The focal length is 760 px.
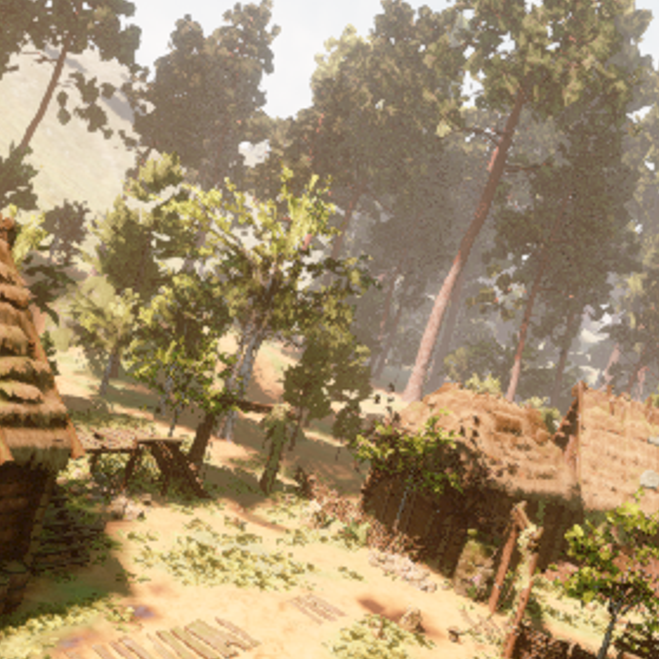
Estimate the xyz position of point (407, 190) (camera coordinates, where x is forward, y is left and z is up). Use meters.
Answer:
(73.66, -7.92, 13.85)

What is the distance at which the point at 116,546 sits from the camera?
21.5 m

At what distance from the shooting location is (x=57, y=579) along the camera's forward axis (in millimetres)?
18968

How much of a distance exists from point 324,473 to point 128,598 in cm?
2194

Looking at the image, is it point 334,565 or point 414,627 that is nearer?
point 414,627

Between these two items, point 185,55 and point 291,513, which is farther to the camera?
point 185,55

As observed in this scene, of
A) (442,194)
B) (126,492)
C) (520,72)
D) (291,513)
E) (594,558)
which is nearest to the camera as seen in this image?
(594,558)

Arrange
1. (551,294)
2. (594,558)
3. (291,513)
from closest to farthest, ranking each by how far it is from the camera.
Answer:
(594,558) < (291,513) < (551,294)

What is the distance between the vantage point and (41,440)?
17.2 metres

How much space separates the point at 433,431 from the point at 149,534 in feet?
38.9

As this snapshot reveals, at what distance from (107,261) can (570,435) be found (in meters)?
27.7

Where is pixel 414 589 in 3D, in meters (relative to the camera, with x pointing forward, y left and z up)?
(25.29, -2.91, -8.56)

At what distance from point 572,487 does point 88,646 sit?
2112cm

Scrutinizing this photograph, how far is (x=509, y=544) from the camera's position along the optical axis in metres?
25.4

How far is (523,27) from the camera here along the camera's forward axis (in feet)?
206

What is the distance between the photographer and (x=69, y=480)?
24649 millimetres

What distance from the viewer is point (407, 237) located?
250 ft

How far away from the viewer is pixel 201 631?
59.8 ft

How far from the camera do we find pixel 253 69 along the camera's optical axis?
244 ft

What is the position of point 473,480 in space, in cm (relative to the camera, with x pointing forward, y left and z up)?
(2773, -539, -550)

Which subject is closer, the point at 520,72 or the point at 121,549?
the point at 121,549

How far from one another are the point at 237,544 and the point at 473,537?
8.36 meters

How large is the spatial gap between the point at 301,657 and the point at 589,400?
22.4 meters
